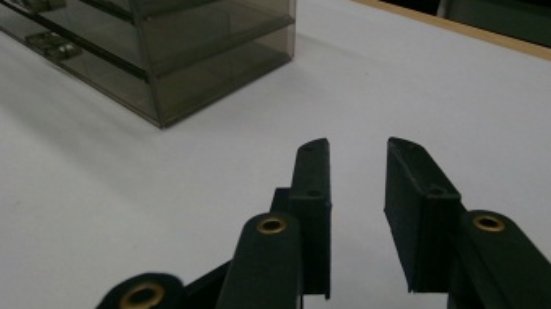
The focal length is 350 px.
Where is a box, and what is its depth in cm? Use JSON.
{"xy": [147, 21], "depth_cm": 18.1}
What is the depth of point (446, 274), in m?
0.077
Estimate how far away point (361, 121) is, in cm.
24.4
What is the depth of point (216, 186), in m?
0.187
